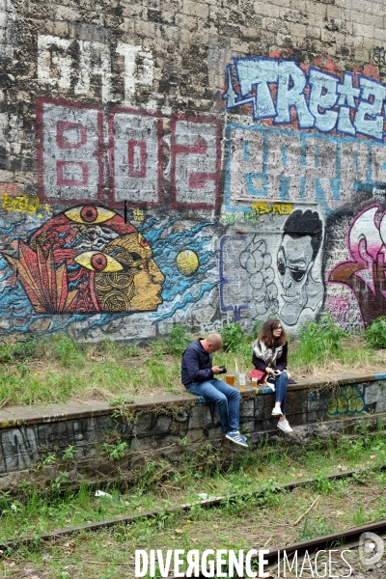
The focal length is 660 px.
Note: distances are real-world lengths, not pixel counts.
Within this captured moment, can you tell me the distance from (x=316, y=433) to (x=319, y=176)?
5350 millimetres

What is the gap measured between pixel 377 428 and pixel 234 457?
7.41ft

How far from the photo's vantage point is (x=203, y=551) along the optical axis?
5234 millimetres

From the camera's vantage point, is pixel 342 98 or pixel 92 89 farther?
pixel 342 98

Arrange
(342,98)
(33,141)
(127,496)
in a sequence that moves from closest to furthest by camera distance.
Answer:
(127,496), (33,141), (342,98)

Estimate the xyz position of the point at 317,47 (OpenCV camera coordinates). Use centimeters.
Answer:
(218, -426, 1158)

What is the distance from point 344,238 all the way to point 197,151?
3.33 meters

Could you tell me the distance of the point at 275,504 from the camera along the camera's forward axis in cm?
621

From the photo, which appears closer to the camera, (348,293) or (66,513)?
(66,513)

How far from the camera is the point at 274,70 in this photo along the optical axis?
1113 centimetres

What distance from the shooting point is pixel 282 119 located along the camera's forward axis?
11266 millimetres

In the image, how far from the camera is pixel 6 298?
364 inches

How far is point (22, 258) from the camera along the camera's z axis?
9328 mm

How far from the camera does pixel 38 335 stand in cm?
942

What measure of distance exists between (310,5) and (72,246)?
236 inches

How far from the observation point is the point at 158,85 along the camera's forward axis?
400 inches

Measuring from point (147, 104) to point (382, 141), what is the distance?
488 cm

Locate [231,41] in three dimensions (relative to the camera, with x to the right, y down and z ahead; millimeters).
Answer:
(620, -4025, 10688)

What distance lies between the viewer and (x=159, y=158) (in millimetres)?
10258

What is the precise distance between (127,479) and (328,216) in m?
6.85

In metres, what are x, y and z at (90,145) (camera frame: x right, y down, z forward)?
(-1.52, -2.14, 9.74)

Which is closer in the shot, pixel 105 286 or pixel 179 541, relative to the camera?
pixel 179 541

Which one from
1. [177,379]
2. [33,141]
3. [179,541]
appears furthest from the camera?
[33,141]
